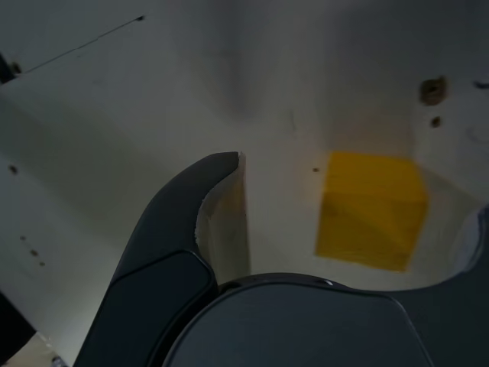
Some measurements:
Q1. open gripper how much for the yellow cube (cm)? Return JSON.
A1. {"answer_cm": 3.8}

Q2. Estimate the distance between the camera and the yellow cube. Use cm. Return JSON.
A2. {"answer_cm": 11.3}

